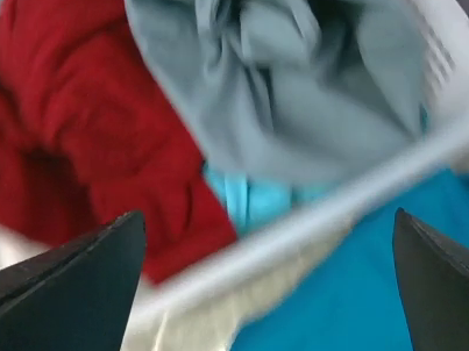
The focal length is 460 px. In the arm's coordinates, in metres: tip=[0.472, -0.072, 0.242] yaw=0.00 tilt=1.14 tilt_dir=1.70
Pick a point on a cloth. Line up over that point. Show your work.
Cloth: at (279, 40)
Where the gripper would land: (352, 256)
Error right in the image ≈ -0.026 m
Error up in the image ≈ 0.125 m
Image right, in the arm's axes = (cos(yaw), sin(yaw)) = (cos(0.00), sin(0.00)) = (1.000, 0.000)
Image up, in the arm's axes = (-sin(yaw), cos(yaw)) = (0.000, 1.000)
Move = error right * image right + error up * image up = -0.026 * (1.000, 0.000) + 0.125 * (0.000, 1.000) = (-0.026, 0.125) m
Target = tip + move = (0.472, -0.072) + (-0.026, 0.125) = (0.446, 0.053) m
Distance to move = sqrt((-0.026)^2 + 0.125^2) = 0.128 m
Lined up to begin with (within 0.02 m)? 0.128 >= 0.02, so no
